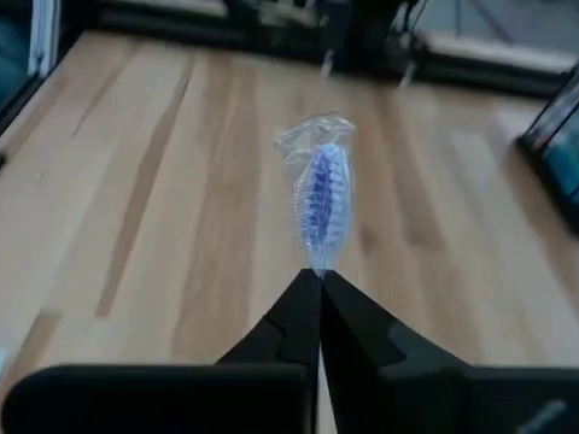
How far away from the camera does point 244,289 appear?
0.281 meters

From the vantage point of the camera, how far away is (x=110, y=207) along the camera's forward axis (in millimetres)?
308

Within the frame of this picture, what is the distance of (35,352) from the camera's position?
8.96 inches

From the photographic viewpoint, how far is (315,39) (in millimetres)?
517

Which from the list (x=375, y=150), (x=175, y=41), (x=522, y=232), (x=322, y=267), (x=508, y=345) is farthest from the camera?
(x=175, y=41)

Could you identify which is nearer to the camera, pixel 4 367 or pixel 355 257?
pixel 4 367

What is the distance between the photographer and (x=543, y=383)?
0.034 metres

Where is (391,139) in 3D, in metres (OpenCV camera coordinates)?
(0.113, -0.086, 0.437)

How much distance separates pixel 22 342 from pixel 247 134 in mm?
262

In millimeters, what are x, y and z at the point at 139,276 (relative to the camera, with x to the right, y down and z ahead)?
(-106, 42, 272)

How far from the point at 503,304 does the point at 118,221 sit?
1.019 feet

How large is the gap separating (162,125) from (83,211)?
126mm

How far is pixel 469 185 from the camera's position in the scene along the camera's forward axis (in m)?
0.406

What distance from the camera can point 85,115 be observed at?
37.6 centimetres

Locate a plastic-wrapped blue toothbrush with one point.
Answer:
(319, 198)

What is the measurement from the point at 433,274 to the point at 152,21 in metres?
0.452

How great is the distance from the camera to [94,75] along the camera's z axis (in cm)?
42.2

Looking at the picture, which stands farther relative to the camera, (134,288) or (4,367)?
(134,288)
